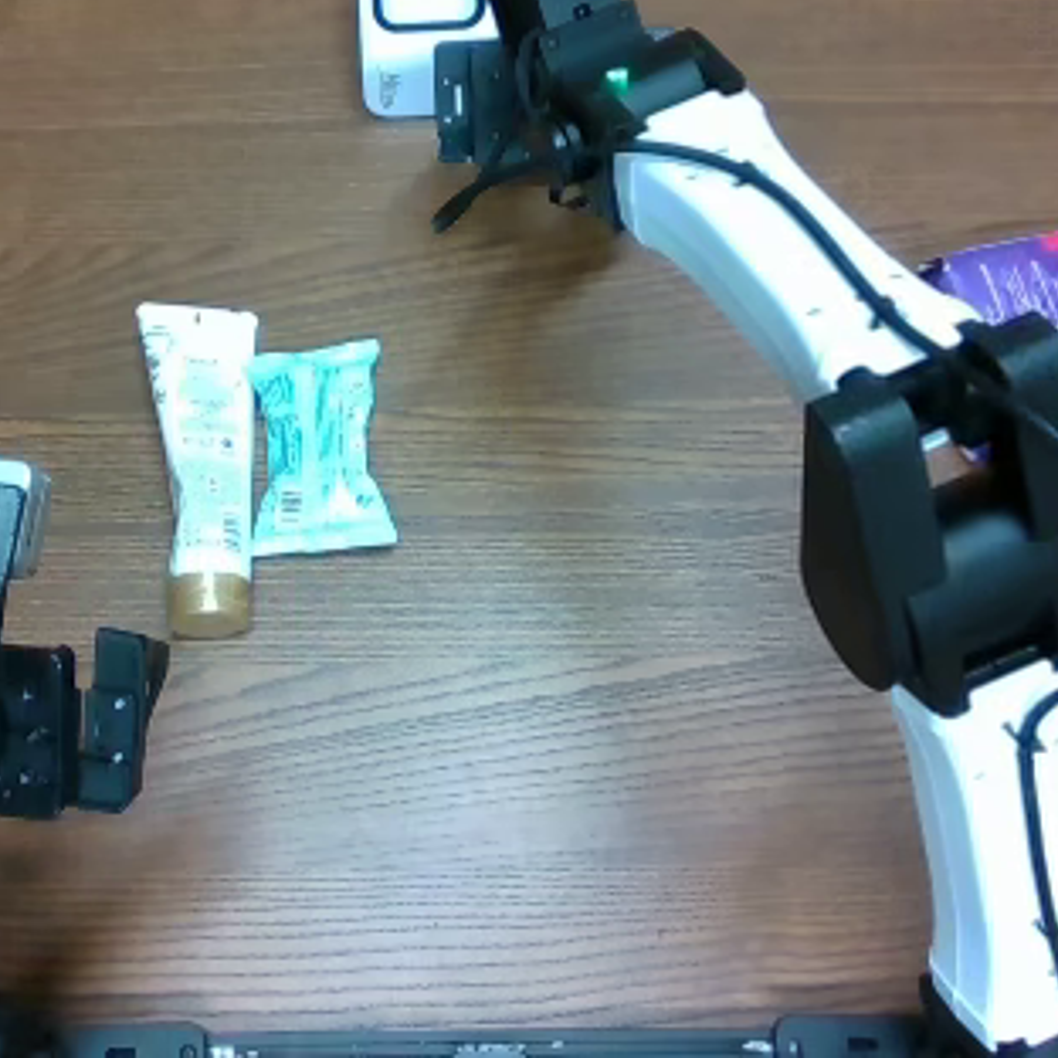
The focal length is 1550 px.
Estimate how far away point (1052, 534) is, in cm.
56.1
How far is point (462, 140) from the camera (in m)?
0.89
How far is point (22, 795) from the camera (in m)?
0.56
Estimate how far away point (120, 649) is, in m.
0.57
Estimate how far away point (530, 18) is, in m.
0.74
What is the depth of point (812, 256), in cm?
59.1
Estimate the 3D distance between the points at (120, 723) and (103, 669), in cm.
2.1
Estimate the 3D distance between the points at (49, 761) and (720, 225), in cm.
33.2
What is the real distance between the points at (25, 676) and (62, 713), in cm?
1.9
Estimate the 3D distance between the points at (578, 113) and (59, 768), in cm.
36.1
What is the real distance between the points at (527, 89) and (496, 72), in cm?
4.7
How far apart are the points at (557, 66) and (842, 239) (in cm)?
19.0
